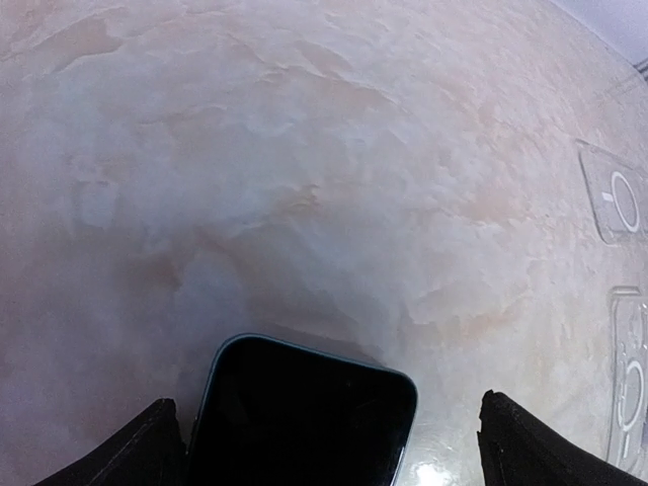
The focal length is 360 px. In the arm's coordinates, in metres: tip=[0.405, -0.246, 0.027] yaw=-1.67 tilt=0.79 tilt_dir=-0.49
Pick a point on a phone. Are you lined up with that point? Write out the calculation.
Phone: at (291, 414)
Spot straight below the gripper: (314, 411)
Gap right in the picture ≈ -0.007 m
Gap up in the picture ≈ 0.000 m
Picture right, in the arm's axes = (cos(yaw), sin(yaw)) = (cos(-1.67), sin(-1.67)) = (-0.099, -0.995)
Picture up, in the arm's axes = (-sin(yaw), cos(yaw)) = (0.995, -0.099)
Move = gap right × picture right + gap up × picture up = -0.007 × (-0.099, -0.995) + 0.000 × (0.995, -0.099) = (0.001, 0.007) m
New position = tip + move = (0.405, -0.246) + (0.001, 0.007) = (0.406, -0.239) m
Distance to move = √(0.001² + 0.007²) = 0.007 m
Lined up (within 0.02 m)? 0.007 < 0.02, so yes
